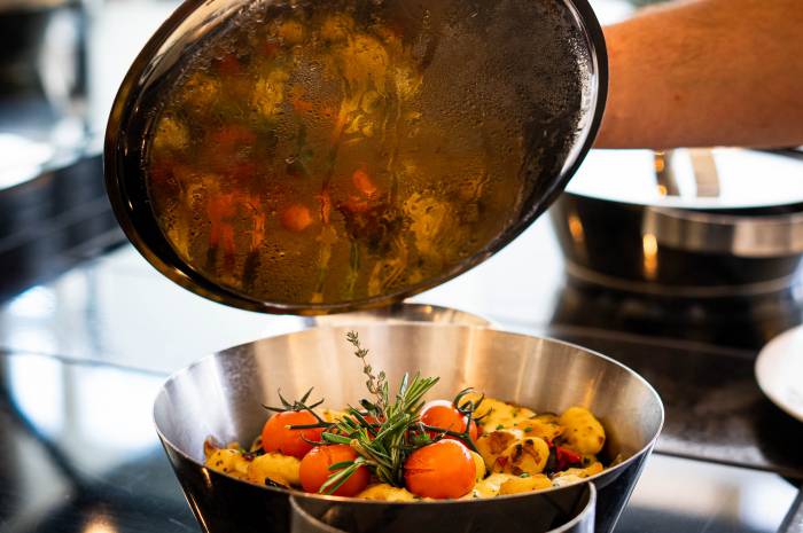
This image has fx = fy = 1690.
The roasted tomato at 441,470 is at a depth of 0.74 m.
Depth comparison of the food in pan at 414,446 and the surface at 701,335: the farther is the surface at 701,335.
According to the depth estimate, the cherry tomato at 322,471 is 0.76 m from the camera.
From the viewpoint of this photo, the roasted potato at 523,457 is 0.79 m away.
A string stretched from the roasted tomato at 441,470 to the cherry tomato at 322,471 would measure 0.06 m.
